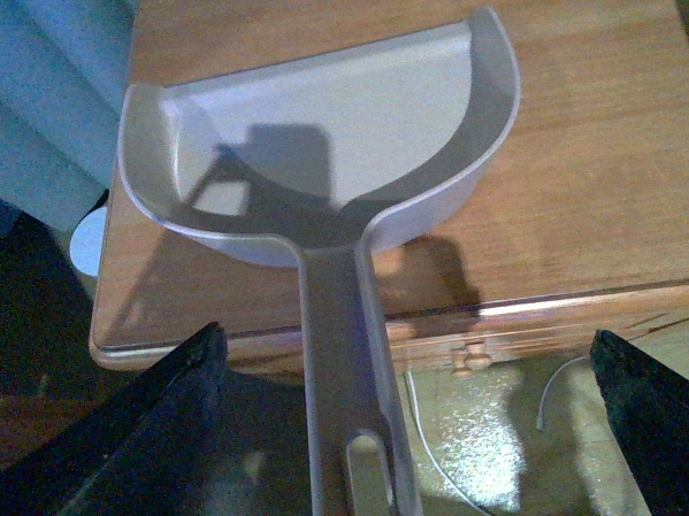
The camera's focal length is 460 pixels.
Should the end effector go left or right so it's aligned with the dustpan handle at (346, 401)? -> left
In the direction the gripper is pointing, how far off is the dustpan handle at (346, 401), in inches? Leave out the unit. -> 1.3
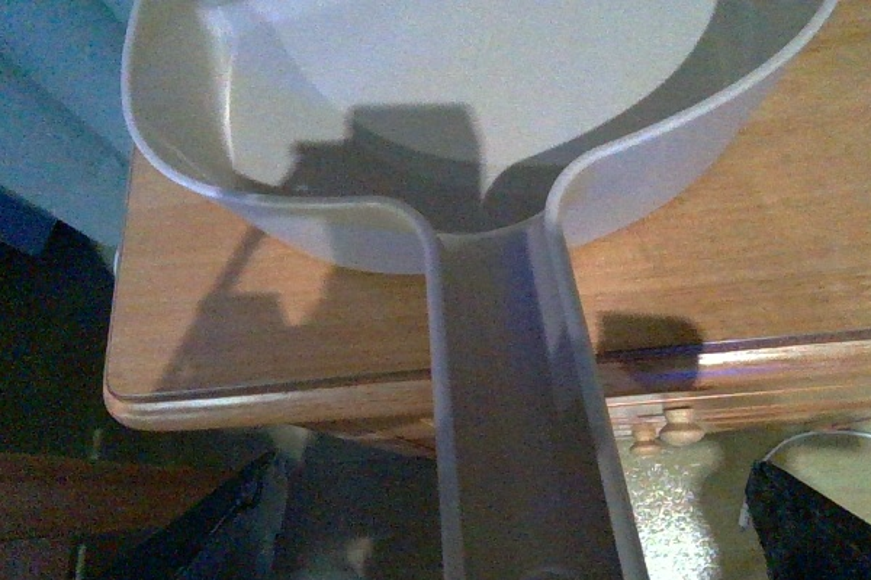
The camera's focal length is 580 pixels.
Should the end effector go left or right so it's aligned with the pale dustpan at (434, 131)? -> left
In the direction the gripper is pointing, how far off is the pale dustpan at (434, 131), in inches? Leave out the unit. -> 5.8
